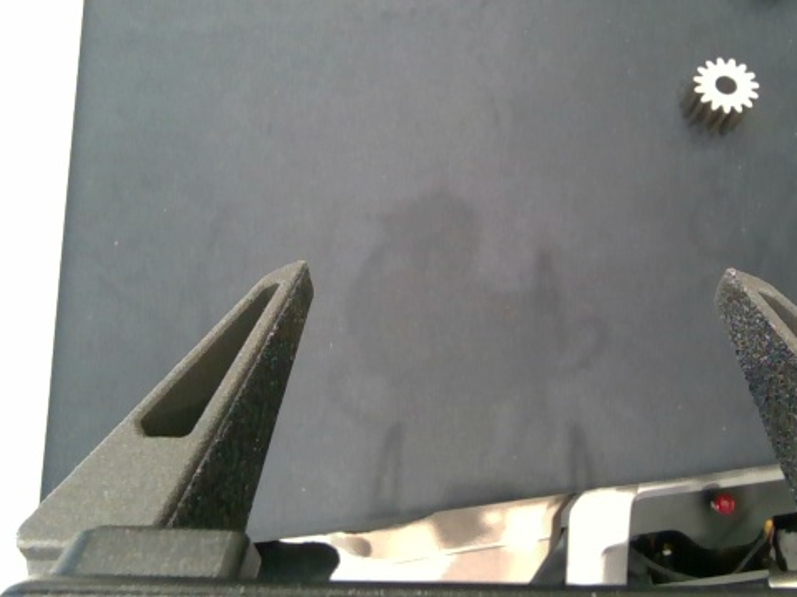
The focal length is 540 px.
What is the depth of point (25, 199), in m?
0.358
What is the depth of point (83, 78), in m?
0.384
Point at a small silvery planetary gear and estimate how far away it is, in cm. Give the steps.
Position in the image: (723, 92)
Endpoints: (706, 128), (736, 64)
Span in the image = sqrt((736 - 706)**2 + (128 - 64)**2) = 71 px
True span ~ 4.5 cm
Distance = focal length * true span / span in the image = 540 * 4.5 / 71 = 34.2 cm
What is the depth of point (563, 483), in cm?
31.0
